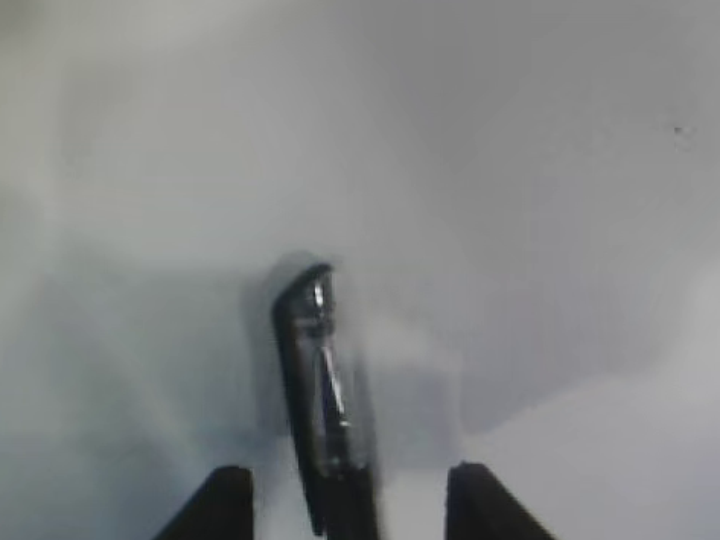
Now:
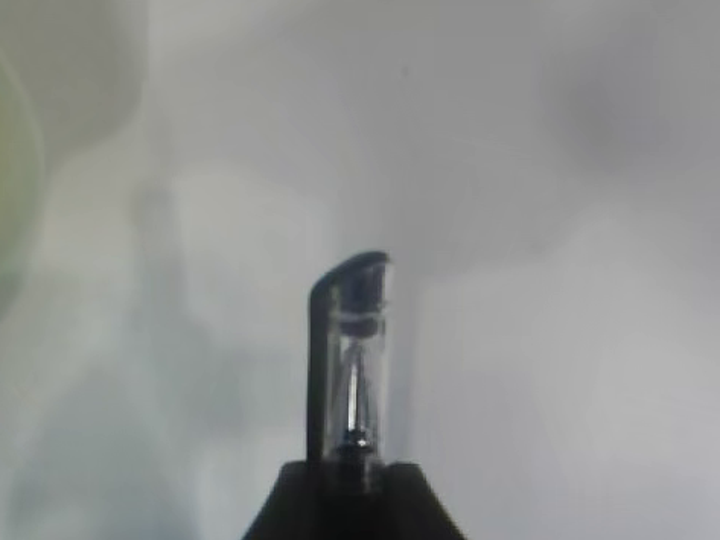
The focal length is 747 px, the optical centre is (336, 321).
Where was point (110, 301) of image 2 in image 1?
[66, 195]
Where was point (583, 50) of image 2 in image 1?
out of view
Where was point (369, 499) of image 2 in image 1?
on the gripper
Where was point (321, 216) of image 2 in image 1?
[369, 69]
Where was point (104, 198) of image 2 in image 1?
[50, 41]
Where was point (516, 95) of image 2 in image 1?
out of view
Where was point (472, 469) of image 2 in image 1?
[572, 433]
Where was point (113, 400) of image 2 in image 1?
[77, 334]
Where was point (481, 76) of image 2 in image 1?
out of view
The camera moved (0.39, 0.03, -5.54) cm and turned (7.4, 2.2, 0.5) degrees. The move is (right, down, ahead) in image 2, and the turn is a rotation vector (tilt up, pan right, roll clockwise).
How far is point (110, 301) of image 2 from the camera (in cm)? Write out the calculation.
In image 1: (66, 195)
Lens distortion: small
Corrected for the turn = (66, 195) rotated by (-7.4, -2.2, -0.5) degrees = (36, 294)
Disparity in x = 36 - 110 = -74 px
Pixels from centre = 36 - 336 = -300 px
Depth = (focal length * move right - pixels from centre * move ahead) / disparity = (747 * 0.39 - (-300) * (-5.54)) / (-74) = (291.33 - 1662) / (-74) = -1370.67 / (-74) = 18.5 cm
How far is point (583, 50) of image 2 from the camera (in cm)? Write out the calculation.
In image 1: out of view, so can't triangulate
Depth by eye: about 18.6 cm
